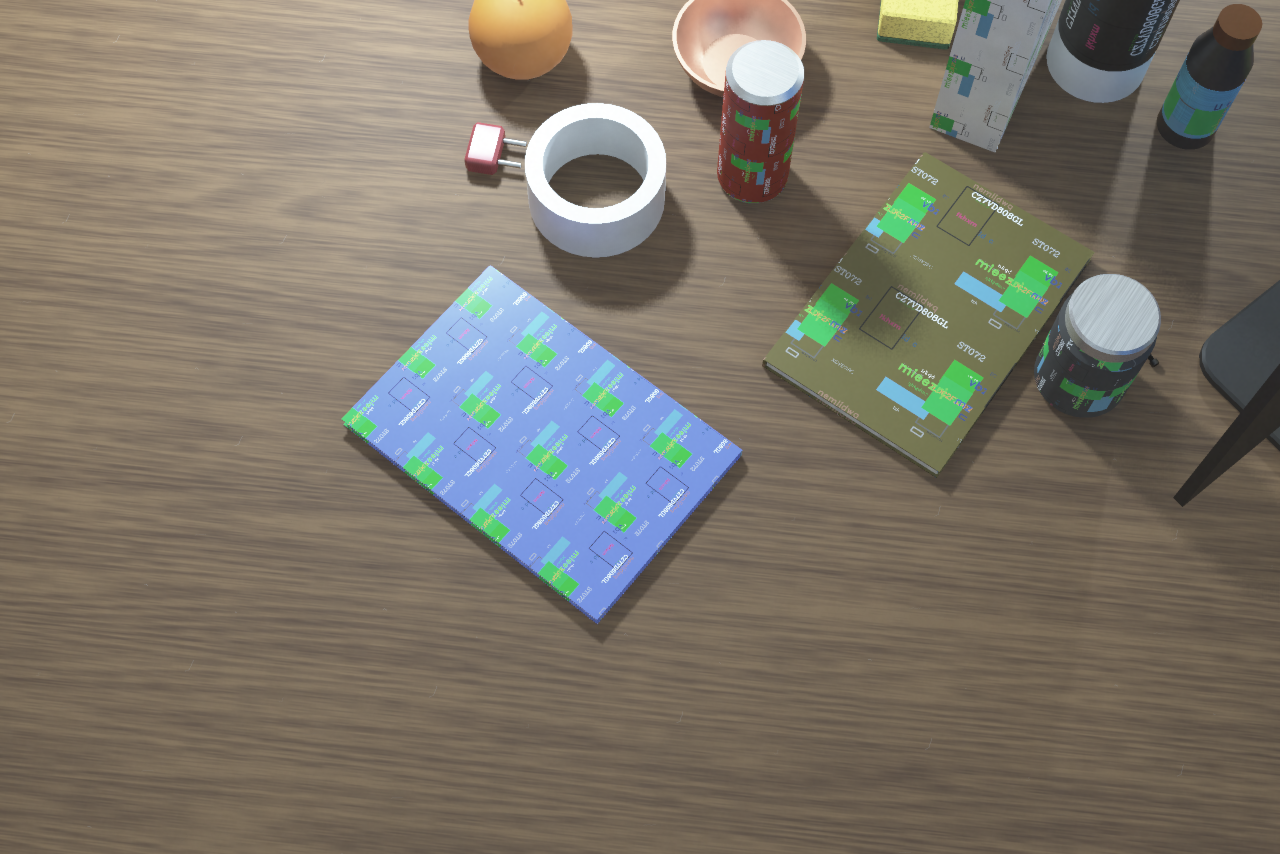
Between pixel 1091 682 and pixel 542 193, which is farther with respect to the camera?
pixel 542 193

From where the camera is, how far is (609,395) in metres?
1.19

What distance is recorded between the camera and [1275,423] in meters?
1.03

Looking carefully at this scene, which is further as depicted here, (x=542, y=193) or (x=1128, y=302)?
(x=542, y=193)

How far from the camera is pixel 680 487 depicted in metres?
1.16

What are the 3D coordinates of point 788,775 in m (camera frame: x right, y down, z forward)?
(0.095, 0.223, 1.095)

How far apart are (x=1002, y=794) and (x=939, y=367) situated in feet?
0.98

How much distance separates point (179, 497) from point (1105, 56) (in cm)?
73.4

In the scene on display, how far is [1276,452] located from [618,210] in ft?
1.60

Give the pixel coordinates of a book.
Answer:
[543, 442]

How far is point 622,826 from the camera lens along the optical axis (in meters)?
1.08

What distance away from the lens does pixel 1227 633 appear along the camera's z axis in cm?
113.5

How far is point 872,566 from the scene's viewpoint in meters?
1.15

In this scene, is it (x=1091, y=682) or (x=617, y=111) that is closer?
(x=1091, y=682)

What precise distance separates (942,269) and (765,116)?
0.18 metres

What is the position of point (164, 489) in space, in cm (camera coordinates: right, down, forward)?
(-32.5, 4.3, 117.2)

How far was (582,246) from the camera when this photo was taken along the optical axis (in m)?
1.23

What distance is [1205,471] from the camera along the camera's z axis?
99.9 cm
